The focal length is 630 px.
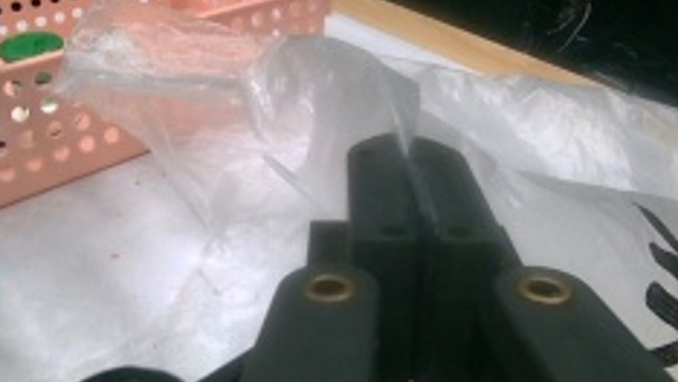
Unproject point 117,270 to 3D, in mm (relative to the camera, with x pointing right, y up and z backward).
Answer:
(-108, -39, -310)

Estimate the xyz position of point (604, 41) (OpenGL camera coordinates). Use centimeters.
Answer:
(76.8, 43.4, -179.3)

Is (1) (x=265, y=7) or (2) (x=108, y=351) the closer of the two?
(2) (x=108, y=351)

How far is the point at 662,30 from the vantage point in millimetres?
1639

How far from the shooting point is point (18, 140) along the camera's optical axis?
0.327m

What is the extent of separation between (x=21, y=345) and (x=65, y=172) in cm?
11.5

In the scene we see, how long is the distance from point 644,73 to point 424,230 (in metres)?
1.848

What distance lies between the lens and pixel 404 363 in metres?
0.084

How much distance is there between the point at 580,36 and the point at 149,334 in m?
1.779

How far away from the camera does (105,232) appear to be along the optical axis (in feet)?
1.086

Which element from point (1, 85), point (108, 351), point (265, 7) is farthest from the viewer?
point (265, 7)

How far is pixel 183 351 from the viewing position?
0.890 feet

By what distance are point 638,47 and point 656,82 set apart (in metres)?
0.118

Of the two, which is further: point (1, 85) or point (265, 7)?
point (265, 7)

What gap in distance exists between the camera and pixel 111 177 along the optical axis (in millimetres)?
368

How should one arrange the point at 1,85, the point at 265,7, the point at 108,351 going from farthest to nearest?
1. the point at 265,7
2. the point at 1,85
3. the point at 108,351

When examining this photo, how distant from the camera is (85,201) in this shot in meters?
0.350

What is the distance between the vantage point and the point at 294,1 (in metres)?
0.402

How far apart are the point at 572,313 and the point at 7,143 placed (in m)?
0.324

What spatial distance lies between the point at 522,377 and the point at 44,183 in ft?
1.124

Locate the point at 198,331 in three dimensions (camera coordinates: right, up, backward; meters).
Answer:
(-0.062, -0.062, -0.280)

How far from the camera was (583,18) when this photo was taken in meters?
1.759
